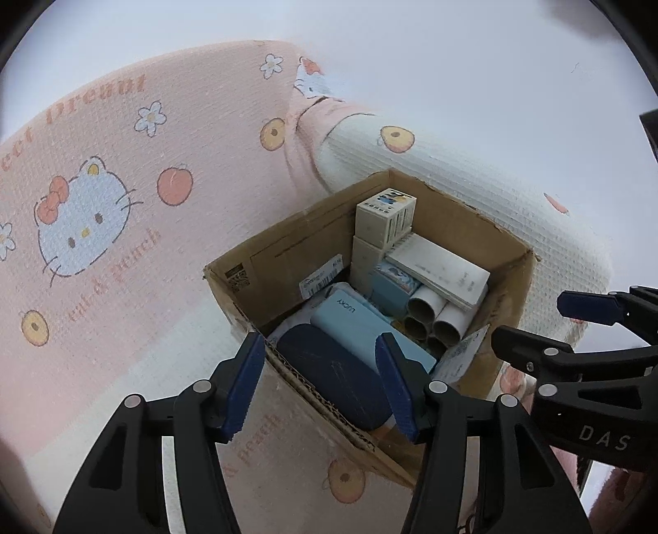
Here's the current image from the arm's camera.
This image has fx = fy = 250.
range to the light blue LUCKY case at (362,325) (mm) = 305
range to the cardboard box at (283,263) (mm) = 272
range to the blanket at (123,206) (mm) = 278
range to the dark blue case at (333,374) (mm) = 261
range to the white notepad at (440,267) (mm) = 304
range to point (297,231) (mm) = 264
